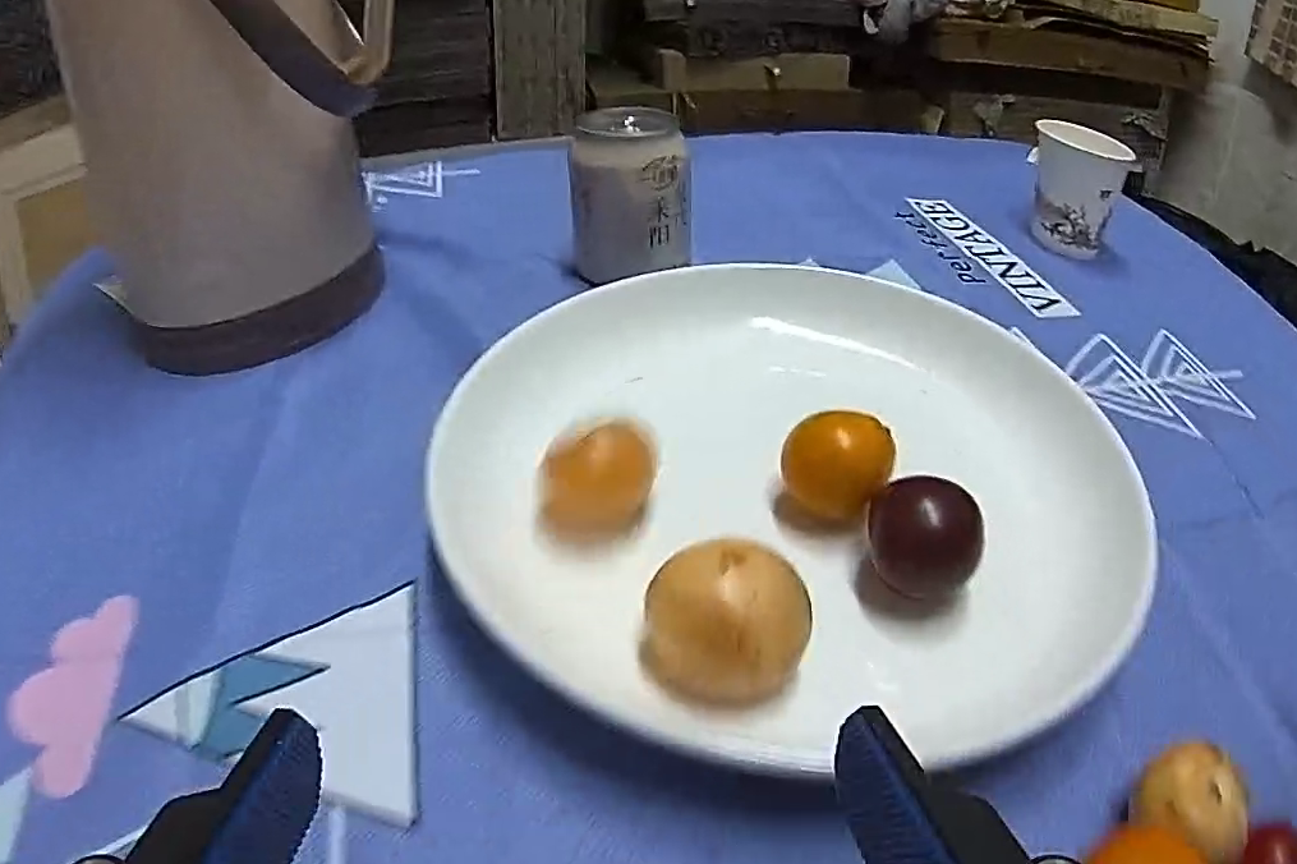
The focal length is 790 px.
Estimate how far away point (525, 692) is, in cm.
23.2
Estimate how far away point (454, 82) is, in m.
1.197
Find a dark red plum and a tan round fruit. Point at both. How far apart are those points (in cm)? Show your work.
Dark red plum: pixel (925, 534), depth: about 21.2 cm
Tan round fruit: pixel (725, 620), depth: about 19.7 cm
Gap across the image: about 6.6 cm
Depth gap = 21.2 - 19.7 = 1.5 cm
Distance = sqrt(gap across the image^2 + depth gap^2) = sqrt(6.6^2 + 1.5^2) = 6.8 cm
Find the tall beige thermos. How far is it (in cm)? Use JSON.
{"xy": [206, 63], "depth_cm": 28.4}
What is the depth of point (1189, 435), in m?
0.303
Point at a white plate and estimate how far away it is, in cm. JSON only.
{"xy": [1063, 433], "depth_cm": 27.1}
